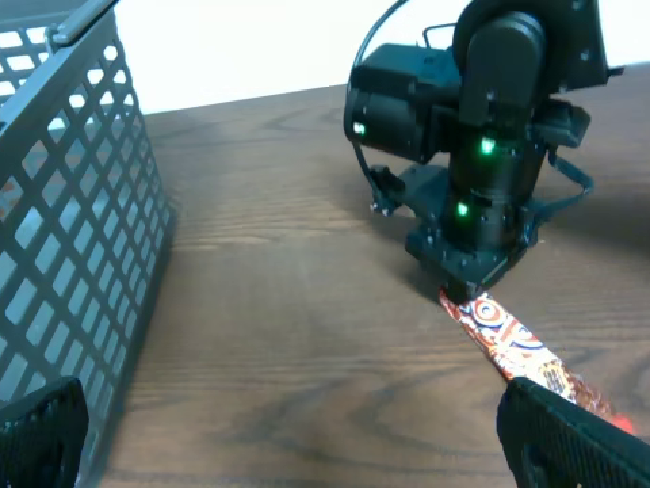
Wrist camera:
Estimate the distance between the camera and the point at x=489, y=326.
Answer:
0.399 meters
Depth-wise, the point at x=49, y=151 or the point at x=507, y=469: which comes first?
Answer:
The point at x=49, y=151
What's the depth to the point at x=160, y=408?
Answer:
0.386 meters
